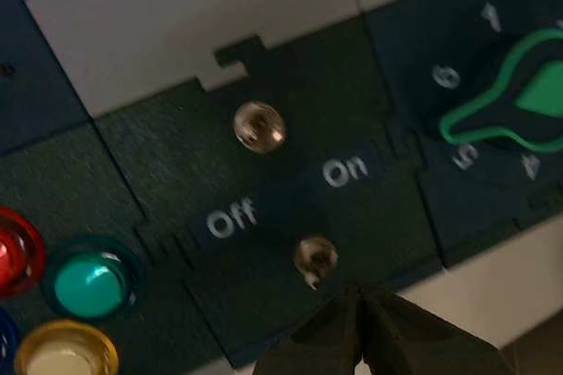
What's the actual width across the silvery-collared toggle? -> Roughly 1.8 centimetres.
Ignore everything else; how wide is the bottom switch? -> Roughly 1.8 centimetres.
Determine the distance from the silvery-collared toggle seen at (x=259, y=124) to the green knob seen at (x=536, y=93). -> Roughly 10.1 centimetres.
